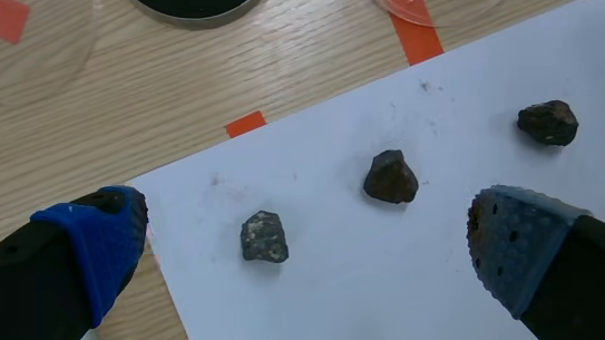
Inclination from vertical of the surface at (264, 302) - 90 degrees
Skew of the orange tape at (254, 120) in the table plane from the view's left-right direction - 28 degrees
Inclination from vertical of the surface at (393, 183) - 51 degrees
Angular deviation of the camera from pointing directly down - 9 degrees
